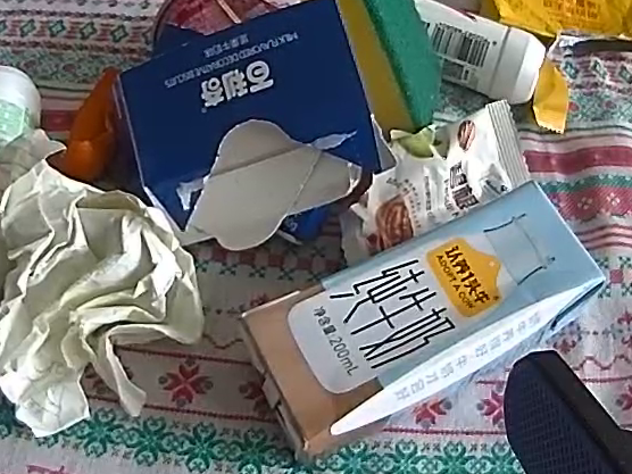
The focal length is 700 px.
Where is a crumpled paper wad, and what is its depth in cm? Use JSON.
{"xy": [88, 293], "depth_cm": 22.8}
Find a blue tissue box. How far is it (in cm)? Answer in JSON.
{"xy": [258, 111], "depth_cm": 24.6}
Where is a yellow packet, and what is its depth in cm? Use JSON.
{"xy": [571, 9], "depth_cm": 36.6}
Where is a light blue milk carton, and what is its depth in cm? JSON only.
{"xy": [423, 316], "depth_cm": 21.1}
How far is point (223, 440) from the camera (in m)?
0.223
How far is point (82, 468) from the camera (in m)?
0.215
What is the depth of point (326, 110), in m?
0.237
